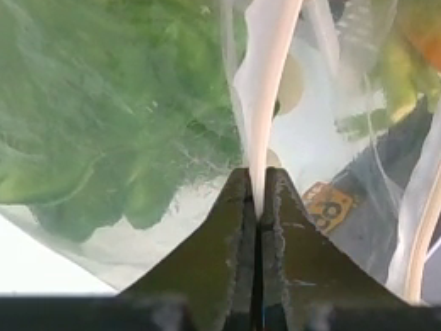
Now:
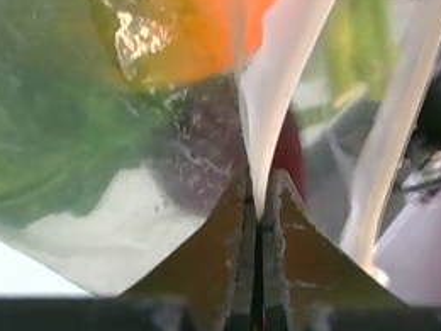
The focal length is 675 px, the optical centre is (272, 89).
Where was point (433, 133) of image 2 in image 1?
out of view
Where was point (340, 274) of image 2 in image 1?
on the gripper
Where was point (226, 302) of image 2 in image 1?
on the gripper
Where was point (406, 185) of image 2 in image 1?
out of view
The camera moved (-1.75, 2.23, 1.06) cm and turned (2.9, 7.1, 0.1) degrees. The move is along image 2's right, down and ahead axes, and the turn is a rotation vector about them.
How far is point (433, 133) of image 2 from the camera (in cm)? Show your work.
Same point in image 1: out of view, so can't triangulate
Depth by eye ≈ 71.3 cm
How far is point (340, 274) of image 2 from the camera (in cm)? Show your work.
Same point in image 1: it moves with the camera, so can't triangulate
Depth by eye ≈ 9.1 cm
